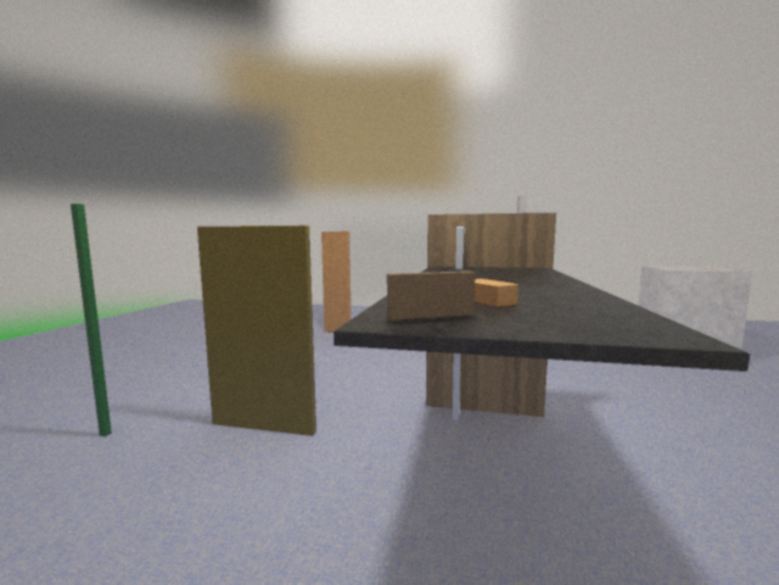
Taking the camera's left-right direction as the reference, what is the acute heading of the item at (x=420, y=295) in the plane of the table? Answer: approx. 15 deg
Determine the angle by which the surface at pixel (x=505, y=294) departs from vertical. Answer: approx. 0 deg
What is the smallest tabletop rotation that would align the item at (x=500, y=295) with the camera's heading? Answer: approx. 29 deg
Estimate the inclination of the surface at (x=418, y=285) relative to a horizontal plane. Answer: approx. 90 deg
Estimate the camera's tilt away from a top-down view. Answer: approx. 81 deg
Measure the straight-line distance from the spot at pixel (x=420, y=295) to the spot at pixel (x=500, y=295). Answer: approx. 247 millimeters
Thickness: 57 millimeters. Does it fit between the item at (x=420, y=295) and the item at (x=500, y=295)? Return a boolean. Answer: true
